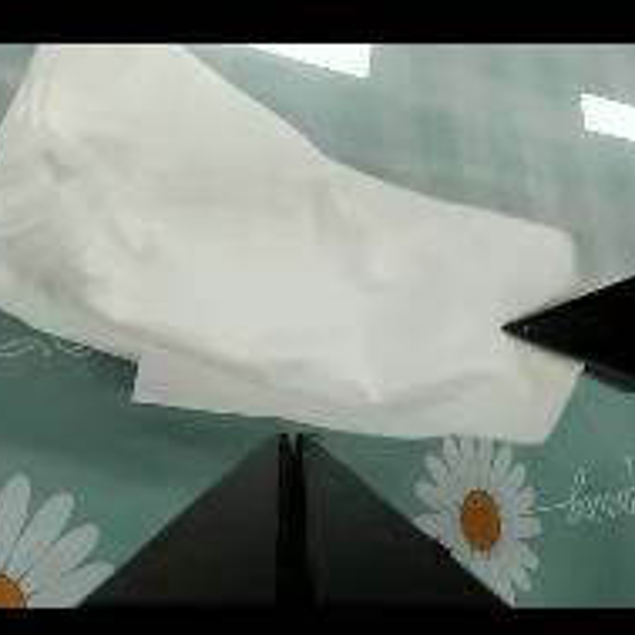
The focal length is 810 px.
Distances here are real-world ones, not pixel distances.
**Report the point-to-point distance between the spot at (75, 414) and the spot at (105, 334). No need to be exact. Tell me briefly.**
roughly 4 cm

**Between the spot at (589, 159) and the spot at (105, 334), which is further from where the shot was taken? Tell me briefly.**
The spot at (589, 159) is further.

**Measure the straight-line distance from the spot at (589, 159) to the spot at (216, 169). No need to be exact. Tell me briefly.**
roughly 42 cm

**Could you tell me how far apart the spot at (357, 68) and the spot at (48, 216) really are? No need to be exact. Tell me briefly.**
Straight line: 27 cm.

